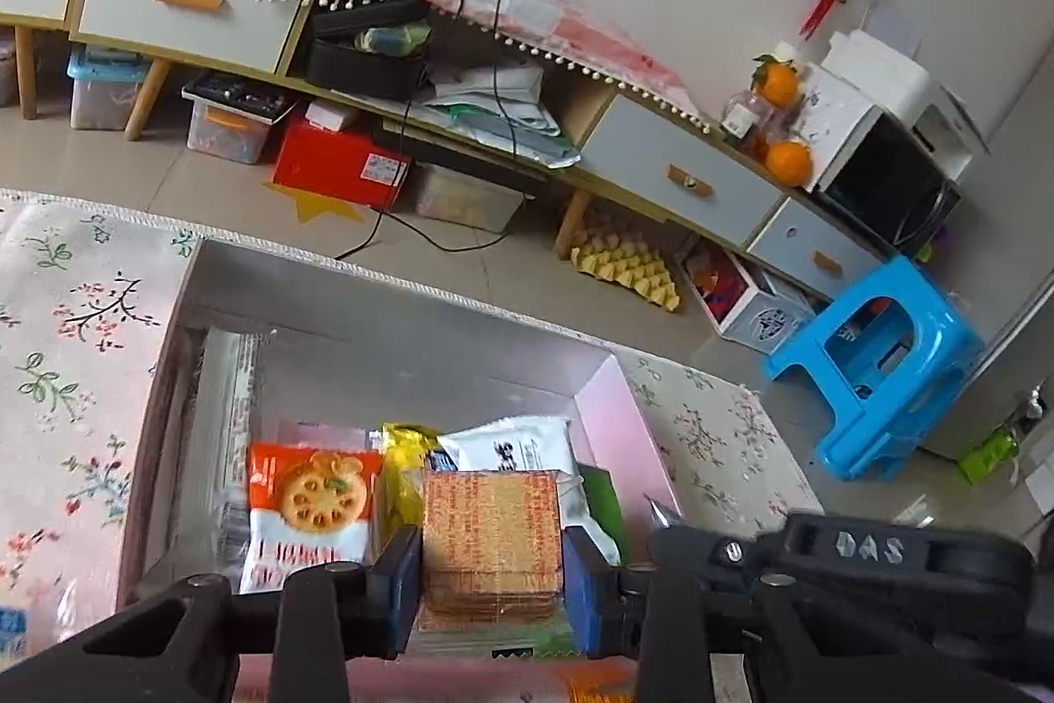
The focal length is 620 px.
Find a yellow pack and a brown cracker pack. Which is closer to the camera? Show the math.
Yellow pack: pixel (404, 471), depth ≈ 26.2 cm
Brown cracker pack: pixel (490, 539), depth ≈ 14.1 cm
Compare the depths: 14.1 < 26.2
Answer: brown cracker pack
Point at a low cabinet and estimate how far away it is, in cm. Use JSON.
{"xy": [178, 3], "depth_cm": 71.2}
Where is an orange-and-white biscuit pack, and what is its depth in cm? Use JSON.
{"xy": [308, 512], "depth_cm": 20.6}
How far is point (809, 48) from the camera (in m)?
1.16
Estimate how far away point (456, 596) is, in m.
0.13
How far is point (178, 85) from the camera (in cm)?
88.5
